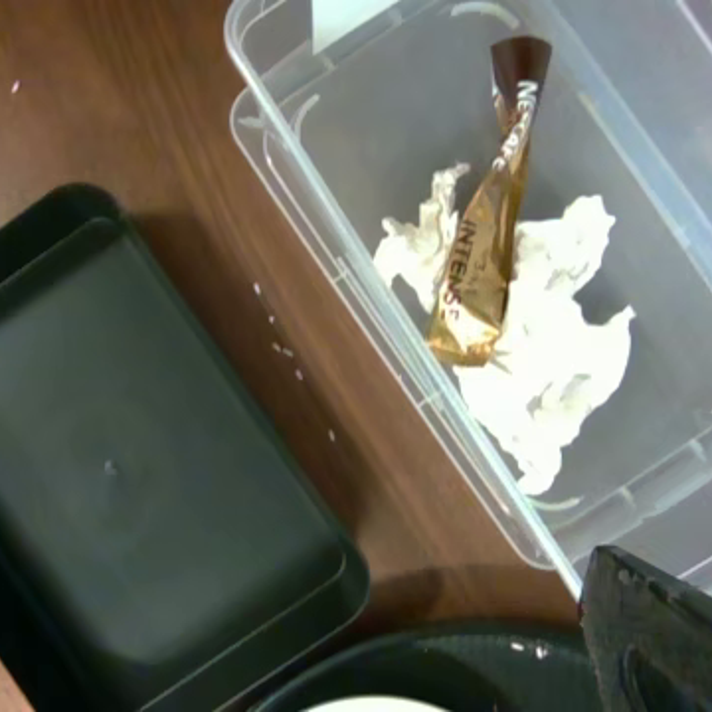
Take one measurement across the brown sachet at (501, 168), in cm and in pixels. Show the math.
Physical span ≈ 17.1 cm
Endpoints: (456, 365), (531, 39)
Span in pixels = sqrt((531 - 456)^2 + (365 - 39)^2) = 335 px
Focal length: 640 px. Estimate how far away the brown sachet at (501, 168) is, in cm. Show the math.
Depth = focal length * physical span / span in pixels = 640 * 17.1 / 335 = 32.7 cm
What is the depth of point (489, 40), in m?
0.367
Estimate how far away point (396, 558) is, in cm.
36.5
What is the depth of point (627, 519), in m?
0.352
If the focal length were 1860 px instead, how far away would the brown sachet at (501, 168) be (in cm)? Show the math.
Depth = focal length * physical span / span in pixels = 1860 * 17.1 / 335 = 94.9 cm
